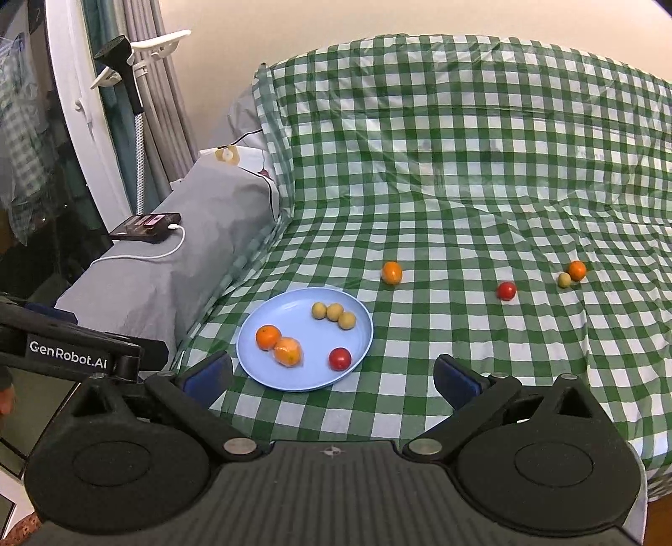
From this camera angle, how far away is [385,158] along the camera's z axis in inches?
28.36

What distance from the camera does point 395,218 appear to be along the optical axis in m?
0.703

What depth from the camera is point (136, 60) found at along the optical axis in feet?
1.976

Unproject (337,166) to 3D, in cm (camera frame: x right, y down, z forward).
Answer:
(0.9, -29.0, 75.4)

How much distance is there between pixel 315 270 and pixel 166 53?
76.4cm

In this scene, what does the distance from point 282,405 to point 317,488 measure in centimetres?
36.2

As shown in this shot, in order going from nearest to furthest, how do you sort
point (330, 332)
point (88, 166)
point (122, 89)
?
point (330, 332), point (122, 89), point (88, 166)

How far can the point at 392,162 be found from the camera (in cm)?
71.9

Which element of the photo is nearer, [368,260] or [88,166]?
[368,260]

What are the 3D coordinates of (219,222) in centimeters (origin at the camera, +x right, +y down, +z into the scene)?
(-21.9, -11.4, 57.0)

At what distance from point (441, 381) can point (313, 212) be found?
70.1 cm

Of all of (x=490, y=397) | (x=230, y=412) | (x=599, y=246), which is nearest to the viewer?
(x=490, y=397)

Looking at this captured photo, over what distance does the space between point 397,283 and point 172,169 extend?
2.838ft

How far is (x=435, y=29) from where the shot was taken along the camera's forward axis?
0.644 meters

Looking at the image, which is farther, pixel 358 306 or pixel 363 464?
pixel 358 306

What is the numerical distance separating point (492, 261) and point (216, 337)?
501 mm

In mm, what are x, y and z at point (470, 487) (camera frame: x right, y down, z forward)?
(24, 36, 43)

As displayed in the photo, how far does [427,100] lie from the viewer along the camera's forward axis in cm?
63.6

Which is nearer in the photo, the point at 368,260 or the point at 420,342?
the point at 420,342

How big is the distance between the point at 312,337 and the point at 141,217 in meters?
0.408

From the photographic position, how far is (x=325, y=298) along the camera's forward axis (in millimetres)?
511

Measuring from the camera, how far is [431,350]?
1.351 feet

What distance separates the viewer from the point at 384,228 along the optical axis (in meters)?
0.682
